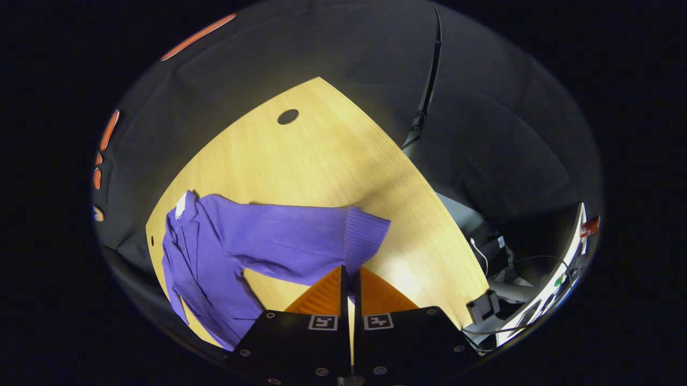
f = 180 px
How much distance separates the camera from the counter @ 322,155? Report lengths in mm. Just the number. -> 294
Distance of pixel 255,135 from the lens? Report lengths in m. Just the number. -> 0.354
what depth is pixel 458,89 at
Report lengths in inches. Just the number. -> 14.4
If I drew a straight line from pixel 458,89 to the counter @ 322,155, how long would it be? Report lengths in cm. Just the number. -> 53.7
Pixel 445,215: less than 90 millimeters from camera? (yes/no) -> no
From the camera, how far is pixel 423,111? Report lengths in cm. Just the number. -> 64.8
